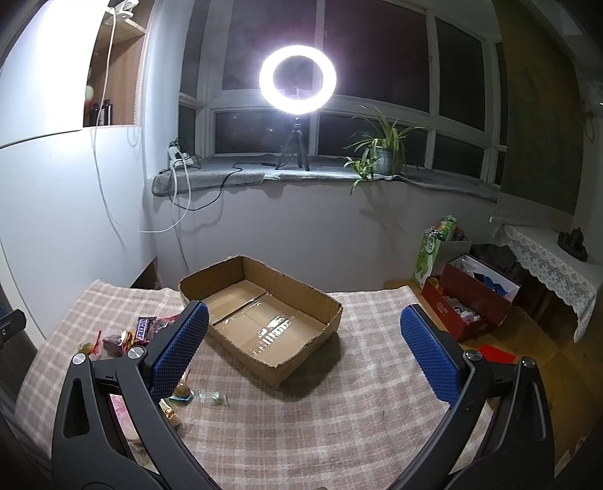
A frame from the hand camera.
Question: How much distance separates the camera from the red box near (x=471, y=301) (centimeters)? Roughly is fine. Digits only.
Answer: 64

Question: How far does the green bag near (x=429, y=252) lie from the point of view of this shot (centimeters)? Roughly is fine. Digits only.
Answer: 85

Question: At what distance from the camera does the potted plant near (x=382, y=150) appear (centimeters)? Roughly is fine. Digits only.
Answer: 71

Question: Find the distance between pixel (x=427, y=254) and the camera. (Unit: centimeters) Roughly is fine. Digits only.
Answer: 86

